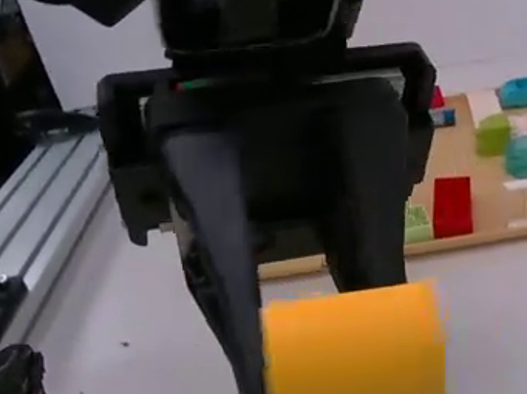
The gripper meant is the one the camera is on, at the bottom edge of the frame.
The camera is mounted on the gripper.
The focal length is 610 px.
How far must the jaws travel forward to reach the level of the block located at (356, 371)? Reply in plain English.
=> Moving straight along its axis, the tool tip reaches the level of the block located at (356, 371) after 8 millimetres.
